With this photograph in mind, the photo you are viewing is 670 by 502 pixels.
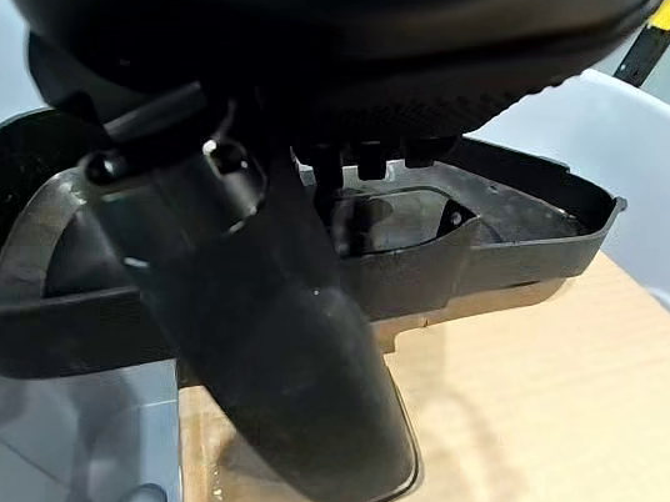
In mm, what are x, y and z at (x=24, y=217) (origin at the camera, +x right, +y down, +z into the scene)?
(-128, -13, 158)

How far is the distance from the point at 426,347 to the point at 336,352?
0.268 ft

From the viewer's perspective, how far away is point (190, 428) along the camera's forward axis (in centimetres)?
10.7

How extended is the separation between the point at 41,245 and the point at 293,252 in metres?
0.14

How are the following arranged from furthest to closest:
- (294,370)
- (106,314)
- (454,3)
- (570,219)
(570,219) > (106,314) > (294,370) > (454,3)

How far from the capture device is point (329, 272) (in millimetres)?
67

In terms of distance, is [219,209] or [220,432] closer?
[219,209]

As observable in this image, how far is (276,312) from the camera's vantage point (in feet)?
0.20

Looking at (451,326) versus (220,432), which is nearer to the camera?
(220,432)

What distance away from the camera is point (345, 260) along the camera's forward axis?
101 mm

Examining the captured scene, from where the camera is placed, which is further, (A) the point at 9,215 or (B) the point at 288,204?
(A) the point at 9,215

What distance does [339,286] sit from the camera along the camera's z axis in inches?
2.71

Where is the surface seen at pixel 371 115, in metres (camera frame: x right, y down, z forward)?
(0.006, -0.022, 0.064)

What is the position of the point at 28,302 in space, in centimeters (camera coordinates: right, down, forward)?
(-8.0, 1.4, 9.9)

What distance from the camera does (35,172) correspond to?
0.17m

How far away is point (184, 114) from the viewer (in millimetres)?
53

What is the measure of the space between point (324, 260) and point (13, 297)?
119 millimetres

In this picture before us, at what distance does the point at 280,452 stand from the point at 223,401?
1.8 cm

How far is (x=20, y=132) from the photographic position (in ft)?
0.51

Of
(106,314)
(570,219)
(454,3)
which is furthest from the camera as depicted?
(570,219)

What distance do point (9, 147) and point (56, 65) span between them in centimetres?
13.8

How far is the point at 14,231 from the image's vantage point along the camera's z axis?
15.1 cm
